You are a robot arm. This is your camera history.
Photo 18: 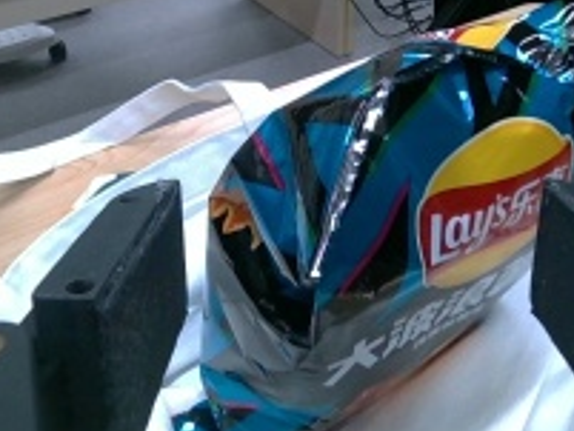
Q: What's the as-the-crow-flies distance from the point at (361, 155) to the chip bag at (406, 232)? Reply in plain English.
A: Estimated: 2.8 centimetres.
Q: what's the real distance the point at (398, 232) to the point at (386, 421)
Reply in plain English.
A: About 11.1 centimetres apart.
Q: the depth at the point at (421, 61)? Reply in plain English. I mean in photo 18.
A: About 17.4 centimetres.
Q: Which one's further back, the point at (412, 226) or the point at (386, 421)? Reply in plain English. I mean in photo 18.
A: the point at (386, 421)
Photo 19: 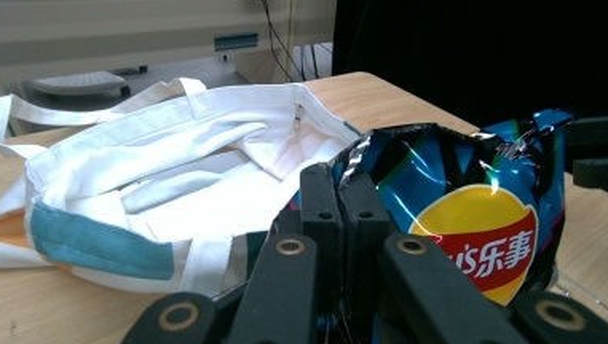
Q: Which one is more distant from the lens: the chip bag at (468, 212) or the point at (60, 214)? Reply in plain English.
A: The more distant is the point at (60, 214).
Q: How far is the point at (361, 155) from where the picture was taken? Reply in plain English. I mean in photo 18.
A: Estimated at 16.8 centimetres.
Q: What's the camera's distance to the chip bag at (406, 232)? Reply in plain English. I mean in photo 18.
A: Close to 17.9 centimetres.
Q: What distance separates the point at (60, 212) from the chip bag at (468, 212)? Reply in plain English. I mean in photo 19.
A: About 20.7 centimetres, straight-line.
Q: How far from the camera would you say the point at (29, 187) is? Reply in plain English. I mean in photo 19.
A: Close to 24.4 centimetres.
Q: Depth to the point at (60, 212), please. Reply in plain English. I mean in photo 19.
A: Roughly 19.1 centimetres.
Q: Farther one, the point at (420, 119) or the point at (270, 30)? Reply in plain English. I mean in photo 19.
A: That would be the point at (270, 30).
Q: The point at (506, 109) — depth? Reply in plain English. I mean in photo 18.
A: Close to 18.0 centimetres.
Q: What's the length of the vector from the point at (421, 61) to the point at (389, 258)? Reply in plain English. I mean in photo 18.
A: Estimated: 5.7 centimetres.
